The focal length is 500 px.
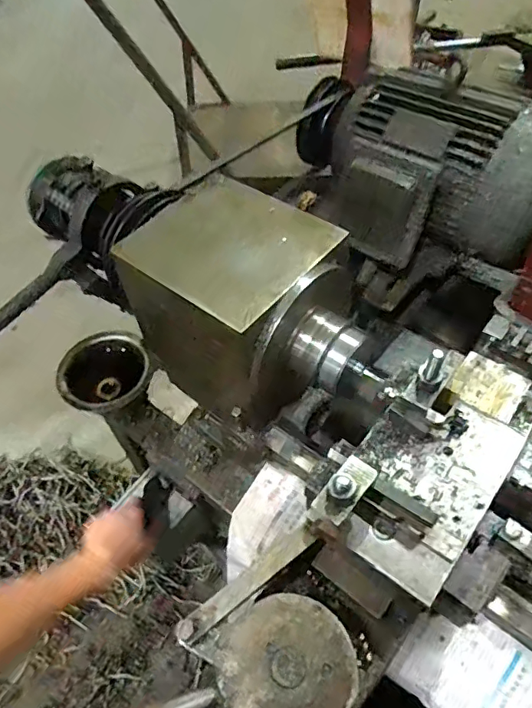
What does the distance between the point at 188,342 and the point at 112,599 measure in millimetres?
974

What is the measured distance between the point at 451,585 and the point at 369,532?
0.096 metres

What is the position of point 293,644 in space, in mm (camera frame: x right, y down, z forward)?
(21, 222, 381)

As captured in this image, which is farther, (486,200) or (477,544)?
(486,200)

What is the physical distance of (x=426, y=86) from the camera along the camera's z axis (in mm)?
631

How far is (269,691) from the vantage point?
36.5 cm

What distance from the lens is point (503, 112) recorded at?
0.607 m

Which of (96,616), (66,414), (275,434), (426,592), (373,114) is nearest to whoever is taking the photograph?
(426,592)

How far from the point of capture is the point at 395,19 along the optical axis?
2.700 ft

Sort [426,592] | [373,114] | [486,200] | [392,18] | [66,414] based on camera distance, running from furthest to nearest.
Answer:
[66,414]
[392,18]
[373,114]
[486,200]
[426,592]

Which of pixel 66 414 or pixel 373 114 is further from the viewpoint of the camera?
pixel 66 414

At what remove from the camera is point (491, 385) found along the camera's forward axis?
0.523m

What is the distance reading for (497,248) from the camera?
24.18 inches

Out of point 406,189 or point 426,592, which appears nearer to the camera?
point 426,592

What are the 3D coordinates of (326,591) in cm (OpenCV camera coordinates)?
(5.2, 20.2, 42.5)

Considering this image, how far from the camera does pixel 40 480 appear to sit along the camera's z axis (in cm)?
129.2

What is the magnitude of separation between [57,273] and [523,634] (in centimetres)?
58.9

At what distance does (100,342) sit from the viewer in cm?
73.0

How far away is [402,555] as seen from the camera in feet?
1.289

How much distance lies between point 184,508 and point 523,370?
0.459 meters

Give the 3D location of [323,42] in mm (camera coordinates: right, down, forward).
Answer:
(103, -566, 923)

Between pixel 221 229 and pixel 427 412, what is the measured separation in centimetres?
25.4

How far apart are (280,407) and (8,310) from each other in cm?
32.2
